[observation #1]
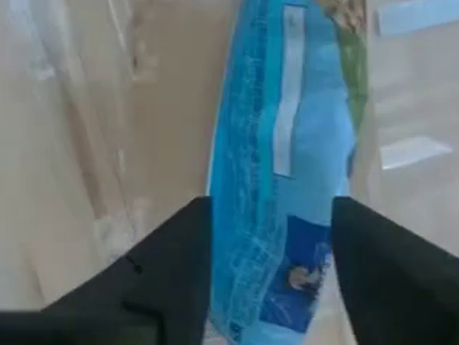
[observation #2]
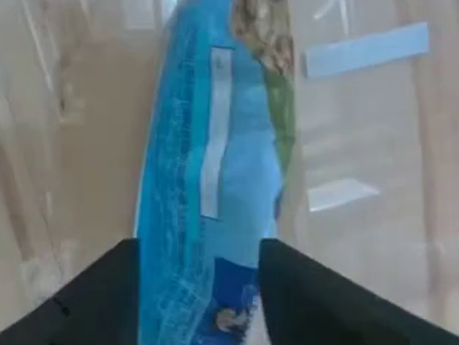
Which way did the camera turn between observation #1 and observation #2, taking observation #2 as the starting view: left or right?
left
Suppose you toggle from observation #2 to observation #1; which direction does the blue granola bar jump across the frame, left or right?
right
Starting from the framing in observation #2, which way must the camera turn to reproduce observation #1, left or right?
left
